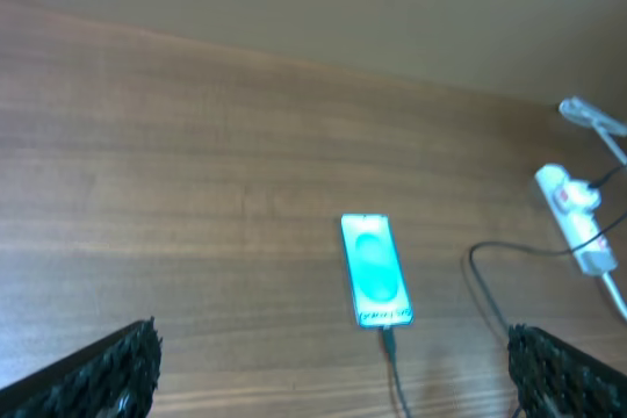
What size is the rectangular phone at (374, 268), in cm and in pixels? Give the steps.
Actual size ~ 14.3 cm
Opposite edges: (362, 215), (387, 325)
Apparent size = sqrt((387 - 362)**2 + (325 - 215)**2) = 113 px
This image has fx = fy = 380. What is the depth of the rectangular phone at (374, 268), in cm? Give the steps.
Distance from the camera = focal length * actual size / apparent size = 380 * 14.3 / 113 = 48.1 cm
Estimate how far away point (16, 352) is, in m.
0.310
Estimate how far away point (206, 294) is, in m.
0.387
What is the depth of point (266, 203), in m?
0.470
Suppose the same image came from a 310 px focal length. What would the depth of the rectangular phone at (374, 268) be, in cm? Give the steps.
Distance from the camera = focal length * actual size / apparent size = 310 * 14.3 / 113 = 39.2 cm
